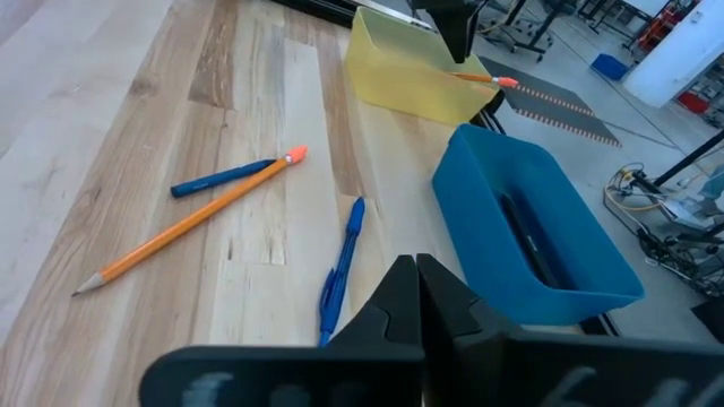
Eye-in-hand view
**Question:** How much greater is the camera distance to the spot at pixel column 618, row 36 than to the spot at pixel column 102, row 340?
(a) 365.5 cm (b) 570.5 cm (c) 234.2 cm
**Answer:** b

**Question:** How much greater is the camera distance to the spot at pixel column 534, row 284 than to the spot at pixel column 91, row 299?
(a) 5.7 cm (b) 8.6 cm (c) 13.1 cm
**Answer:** a

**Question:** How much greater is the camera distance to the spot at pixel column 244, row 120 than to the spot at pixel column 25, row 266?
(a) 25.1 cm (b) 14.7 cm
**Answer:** b

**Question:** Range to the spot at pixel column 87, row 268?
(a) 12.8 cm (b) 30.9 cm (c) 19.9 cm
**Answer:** c

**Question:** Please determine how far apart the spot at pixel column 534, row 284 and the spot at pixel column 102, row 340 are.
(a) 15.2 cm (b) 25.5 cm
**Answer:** b

